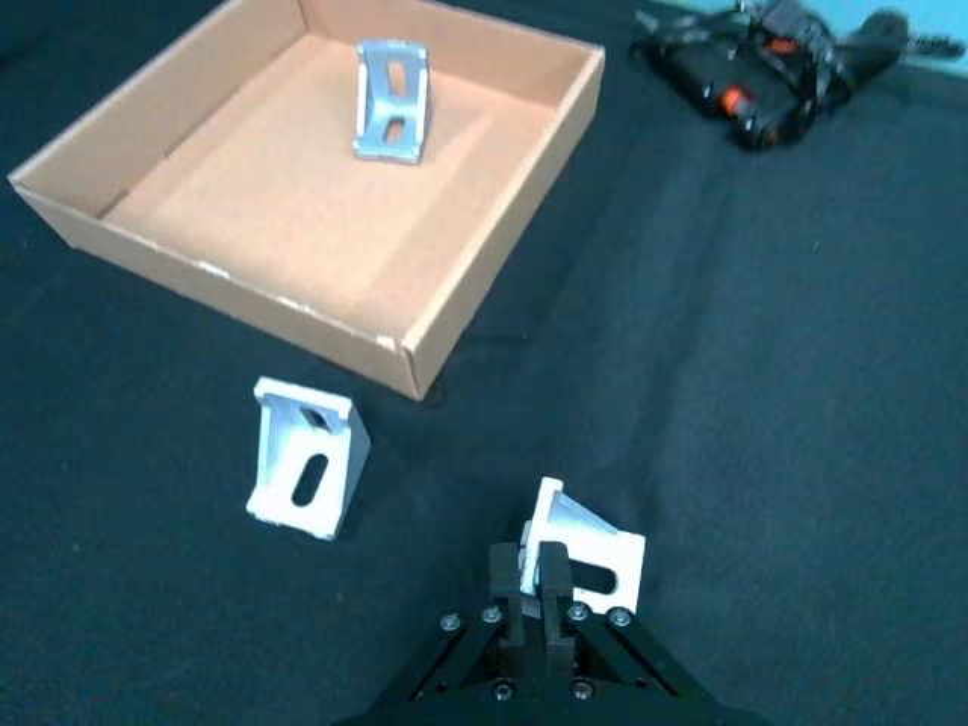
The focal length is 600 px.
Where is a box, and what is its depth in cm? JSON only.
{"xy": [214, 177], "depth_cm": 31.0}
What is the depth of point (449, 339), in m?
0.25
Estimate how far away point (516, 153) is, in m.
0.32
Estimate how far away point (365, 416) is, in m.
0.24
